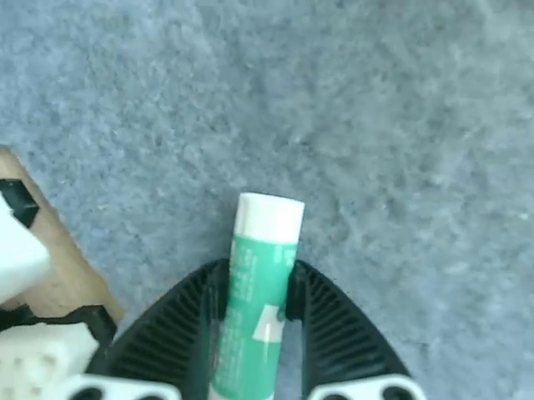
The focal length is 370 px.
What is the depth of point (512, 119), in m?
0.129
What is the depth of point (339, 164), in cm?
14.2
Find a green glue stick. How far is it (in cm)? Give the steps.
Pixel: (259, 251)
Edge pixels: (229, 294), (285, 303)
Apparent span = √((285 - 229)² + (303 - 294)²) = 57 px
Real span ≈ 1.8 cm
Distance from the camera = focal length · real span / apparent span = 370 · 1.8 / 57 = 11.7 cm
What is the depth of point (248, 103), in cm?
14.9
